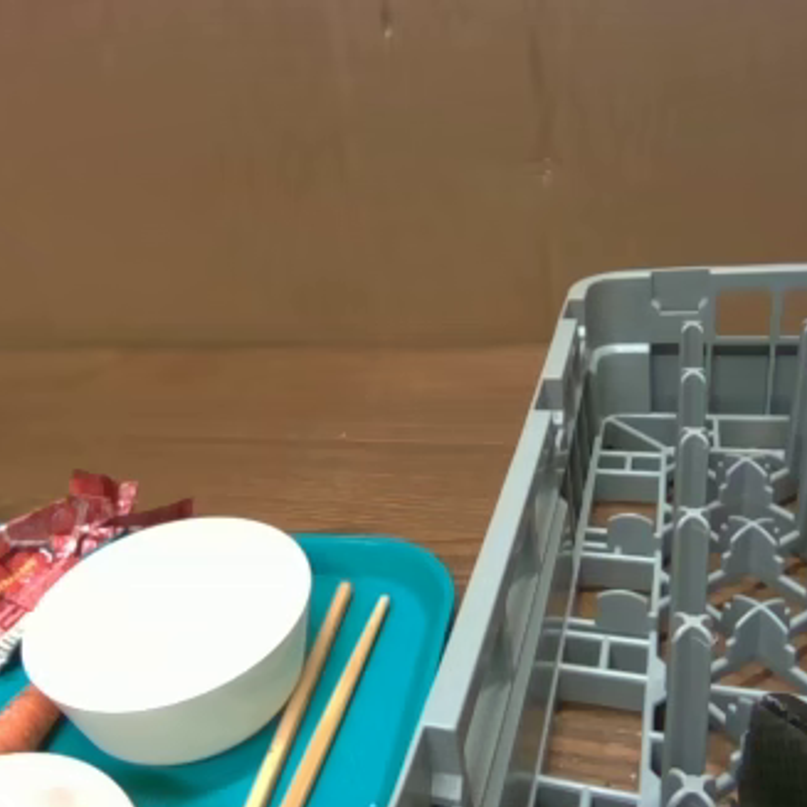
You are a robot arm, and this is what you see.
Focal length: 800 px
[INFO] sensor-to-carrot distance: 0.320 meters
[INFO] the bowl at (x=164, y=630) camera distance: 0.331 meters
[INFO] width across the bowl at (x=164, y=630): 0.113 meters
